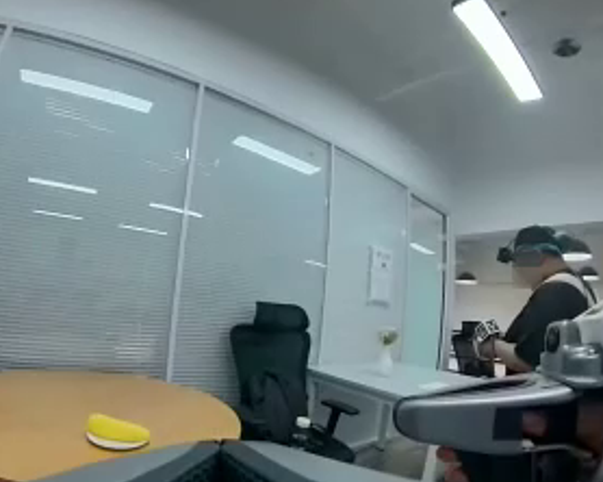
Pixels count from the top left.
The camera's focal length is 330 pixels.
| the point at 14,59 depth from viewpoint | 1.12 m. |
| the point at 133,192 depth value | 1.47 m. |
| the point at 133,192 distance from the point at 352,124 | 1.94 m. |
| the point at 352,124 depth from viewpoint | 2.78 m. |
